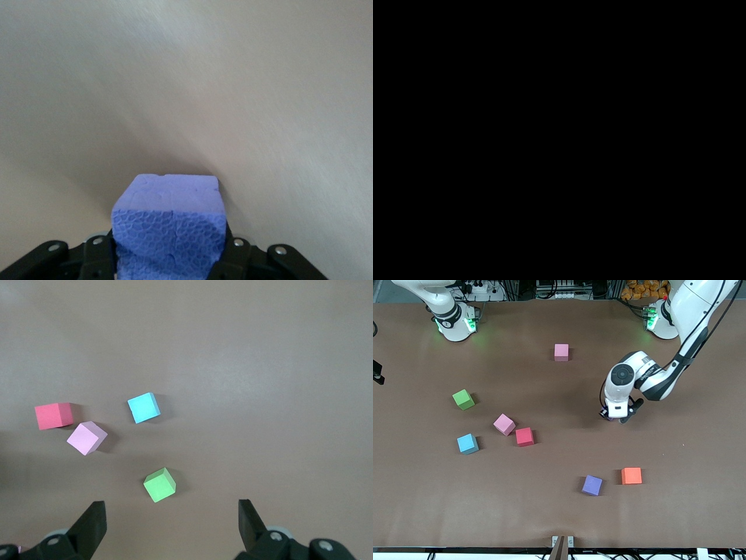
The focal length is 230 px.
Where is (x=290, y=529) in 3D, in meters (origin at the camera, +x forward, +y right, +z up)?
(0.647, 0.295, -0.314)

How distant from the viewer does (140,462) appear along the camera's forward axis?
631 millimetres

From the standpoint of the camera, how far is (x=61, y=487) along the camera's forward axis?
63.8 cm

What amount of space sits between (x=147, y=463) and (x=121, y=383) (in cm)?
23.4

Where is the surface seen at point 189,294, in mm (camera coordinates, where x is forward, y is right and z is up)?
(588, 3, 332)

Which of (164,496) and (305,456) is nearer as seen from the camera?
(164,496)

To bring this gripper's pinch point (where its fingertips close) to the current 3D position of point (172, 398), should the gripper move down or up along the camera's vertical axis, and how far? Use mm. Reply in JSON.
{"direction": "up", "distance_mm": 122}

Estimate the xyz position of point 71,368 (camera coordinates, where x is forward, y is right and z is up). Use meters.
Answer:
(0.607, -0.317, 0.142)

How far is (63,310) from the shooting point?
59.3 cm

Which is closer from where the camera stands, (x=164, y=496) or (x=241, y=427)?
(x=164, y=496)

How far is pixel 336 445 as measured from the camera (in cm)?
62.2

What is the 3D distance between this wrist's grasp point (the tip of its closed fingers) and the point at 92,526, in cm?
5.7

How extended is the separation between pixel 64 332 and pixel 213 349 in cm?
40.0

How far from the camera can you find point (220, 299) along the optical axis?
1.931ft

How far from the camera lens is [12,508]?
645 millimetres

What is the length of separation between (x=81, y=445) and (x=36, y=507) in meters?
0.27

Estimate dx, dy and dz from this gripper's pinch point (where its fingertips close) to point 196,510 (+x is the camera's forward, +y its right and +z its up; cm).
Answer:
(48.0, 3.4, -19.5)

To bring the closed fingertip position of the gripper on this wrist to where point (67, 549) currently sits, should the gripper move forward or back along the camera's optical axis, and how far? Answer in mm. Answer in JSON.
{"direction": "back", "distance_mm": 67}

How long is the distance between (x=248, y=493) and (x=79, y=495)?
1.586 ft

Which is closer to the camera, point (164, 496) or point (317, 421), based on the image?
point (164, 496)

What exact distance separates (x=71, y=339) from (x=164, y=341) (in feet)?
0.83

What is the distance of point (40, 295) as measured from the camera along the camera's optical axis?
590 mm

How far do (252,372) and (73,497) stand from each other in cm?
61.2

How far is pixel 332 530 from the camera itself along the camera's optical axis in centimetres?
64.6

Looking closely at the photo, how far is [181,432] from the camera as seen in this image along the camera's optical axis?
0.62 meters
